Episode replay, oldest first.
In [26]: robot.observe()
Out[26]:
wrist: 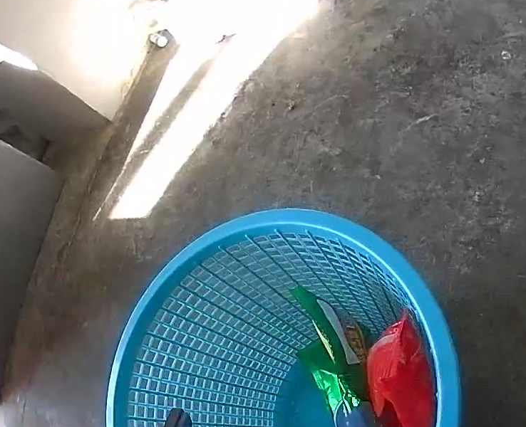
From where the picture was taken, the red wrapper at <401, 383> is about 22cm away.
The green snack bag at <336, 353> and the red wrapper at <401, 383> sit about 6cm from each other.
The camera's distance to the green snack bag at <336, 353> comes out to 27cm.
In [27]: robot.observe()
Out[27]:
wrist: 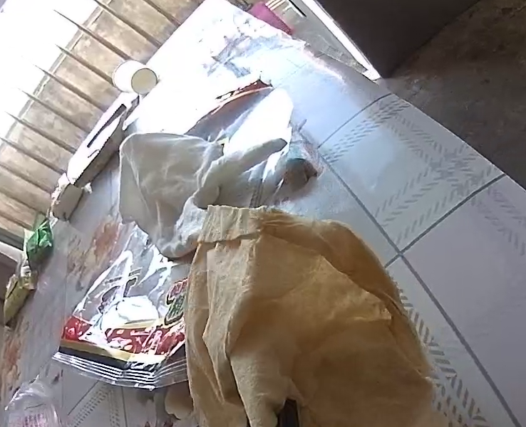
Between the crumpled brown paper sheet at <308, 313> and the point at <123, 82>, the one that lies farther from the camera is the point at <123, 82>.
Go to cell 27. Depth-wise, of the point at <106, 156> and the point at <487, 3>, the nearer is the point at <106, 156>.
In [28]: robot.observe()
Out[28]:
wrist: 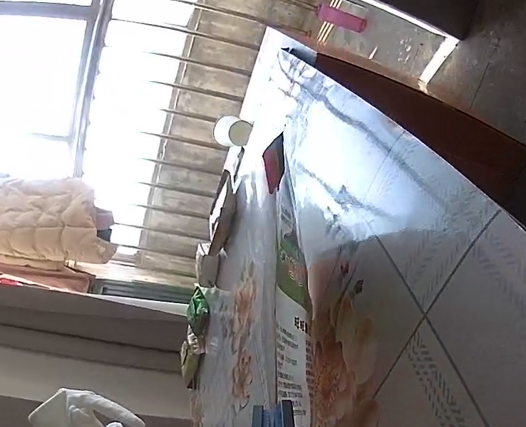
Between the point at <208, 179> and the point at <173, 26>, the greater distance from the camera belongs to the point at <208, 179>.
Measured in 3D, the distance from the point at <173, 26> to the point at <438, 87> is 144cm.
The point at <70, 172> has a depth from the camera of 233cm.
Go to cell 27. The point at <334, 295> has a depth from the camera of 11cm.
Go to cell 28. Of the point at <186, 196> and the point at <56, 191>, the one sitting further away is the point at <186, 196>.
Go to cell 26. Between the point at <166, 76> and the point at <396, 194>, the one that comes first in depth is the point at <396, 194>.
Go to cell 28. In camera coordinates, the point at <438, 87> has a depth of 102cm.
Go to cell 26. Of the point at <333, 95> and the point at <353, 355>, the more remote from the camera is the point at <333, 95>.
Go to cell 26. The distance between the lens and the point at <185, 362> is 34cm.
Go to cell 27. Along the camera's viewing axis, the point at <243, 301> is 11cm out.
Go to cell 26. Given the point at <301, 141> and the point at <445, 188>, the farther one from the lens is the point at <301, 141>.
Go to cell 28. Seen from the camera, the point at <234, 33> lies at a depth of 213cm.
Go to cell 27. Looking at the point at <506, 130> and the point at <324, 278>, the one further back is the point at <506, 130>.
